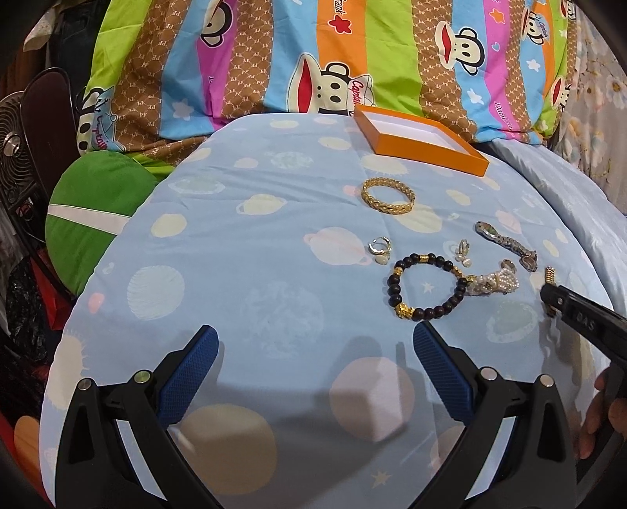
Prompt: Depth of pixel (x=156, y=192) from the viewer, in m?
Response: 0.223 metres.

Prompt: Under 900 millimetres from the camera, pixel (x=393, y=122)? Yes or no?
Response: Yes

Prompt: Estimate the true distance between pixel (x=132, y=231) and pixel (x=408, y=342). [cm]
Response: Just about 24.3 centimetres.

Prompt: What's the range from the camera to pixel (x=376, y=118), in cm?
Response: I'd say 43.5 centimetres.

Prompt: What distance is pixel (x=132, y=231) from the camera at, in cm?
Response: Roughly 17.9 centimetres from the viewpoint.

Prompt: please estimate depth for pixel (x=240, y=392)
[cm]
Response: The camera is 10.6 centimetres from pixel (x=240, y=392).

